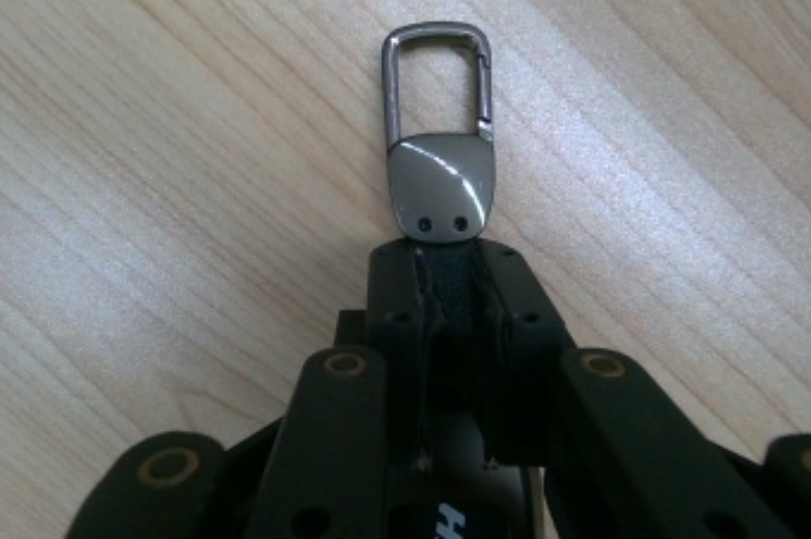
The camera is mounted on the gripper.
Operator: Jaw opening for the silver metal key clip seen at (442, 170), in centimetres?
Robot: 2.0
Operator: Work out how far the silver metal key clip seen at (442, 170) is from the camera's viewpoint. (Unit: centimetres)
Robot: 8.6
